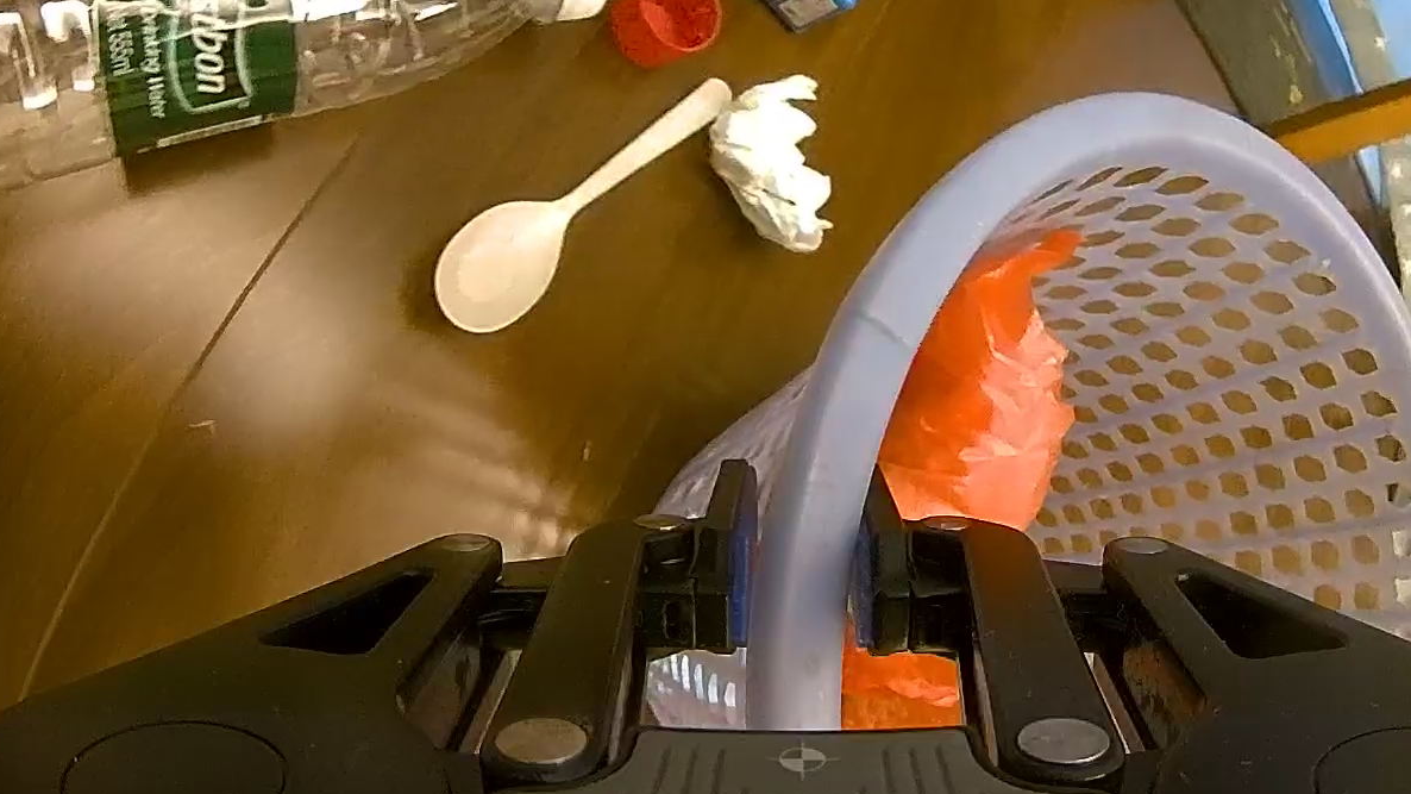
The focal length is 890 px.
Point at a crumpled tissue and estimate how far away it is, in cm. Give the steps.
Position in the image: (775, 163)
Edge pixels: (757, 86), (781, 247)
Span in the image = √((781 − 757)² + (247 − 86)²) = 163 px
Physical span ≈ 6.2 cm
Depth = focal length × physical span ÷ span in the image = 890 × 6.2 ÷ 163 = 33.9 cm
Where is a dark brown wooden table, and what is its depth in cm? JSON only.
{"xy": [91, 401], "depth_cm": 19.3}
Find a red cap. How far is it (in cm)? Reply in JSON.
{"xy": [668, 14], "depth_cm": 32.8}
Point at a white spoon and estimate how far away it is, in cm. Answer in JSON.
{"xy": [555, 223], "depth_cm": 29.5}
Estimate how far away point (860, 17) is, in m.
0.42
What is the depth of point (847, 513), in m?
0.11
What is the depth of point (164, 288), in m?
0.21
